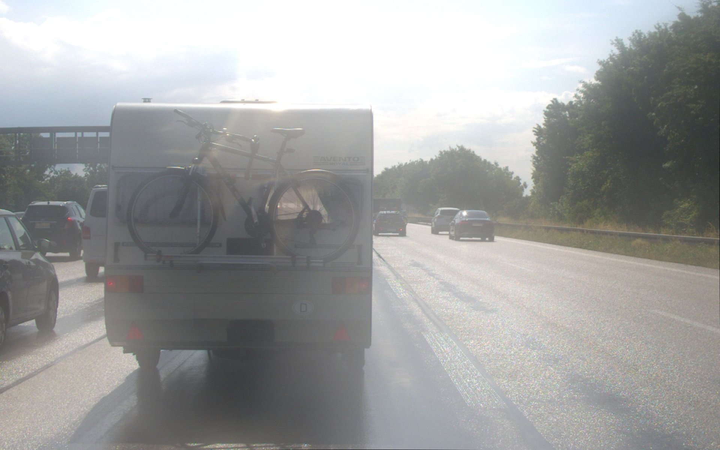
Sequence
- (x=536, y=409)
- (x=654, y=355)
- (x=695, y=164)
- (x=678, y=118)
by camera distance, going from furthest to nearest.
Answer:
(x=695, y=164) > (x=678, y=118) > (x=654, y=355) > (x=536, y=409)

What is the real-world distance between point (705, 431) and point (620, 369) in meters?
3.29

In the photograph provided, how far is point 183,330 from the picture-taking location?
10.0m

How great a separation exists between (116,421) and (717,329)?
30.8 feet

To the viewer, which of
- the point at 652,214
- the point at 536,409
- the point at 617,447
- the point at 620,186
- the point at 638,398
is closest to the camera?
the point at 617,447

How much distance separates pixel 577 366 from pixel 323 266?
148 inches

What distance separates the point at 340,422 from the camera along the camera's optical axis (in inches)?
380

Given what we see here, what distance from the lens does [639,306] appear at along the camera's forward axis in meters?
20.4

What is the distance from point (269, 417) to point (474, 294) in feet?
42.8

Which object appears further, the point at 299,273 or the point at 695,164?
the point at 695,164

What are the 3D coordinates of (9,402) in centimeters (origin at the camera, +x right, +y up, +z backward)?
(-265, -137, -977)

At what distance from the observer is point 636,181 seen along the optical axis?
6300 cm

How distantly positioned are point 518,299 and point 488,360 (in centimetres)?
861

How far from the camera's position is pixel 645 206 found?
2266 inches

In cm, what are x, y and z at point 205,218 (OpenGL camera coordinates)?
(-118, 1, -994)

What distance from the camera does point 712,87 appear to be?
42791 millimetres

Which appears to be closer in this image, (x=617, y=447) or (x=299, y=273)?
(x=617, y=447)

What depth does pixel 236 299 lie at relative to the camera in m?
9.98

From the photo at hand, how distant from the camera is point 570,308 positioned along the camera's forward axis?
19.7 metres

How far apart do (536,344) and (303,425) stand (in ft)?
15.5

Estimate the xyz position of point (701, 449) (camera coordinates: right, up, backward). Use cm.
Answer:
(219, -145, -818)

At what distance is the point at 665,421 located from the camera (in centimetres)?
921

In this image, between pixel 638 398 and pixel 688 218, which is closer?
pixel 638 398
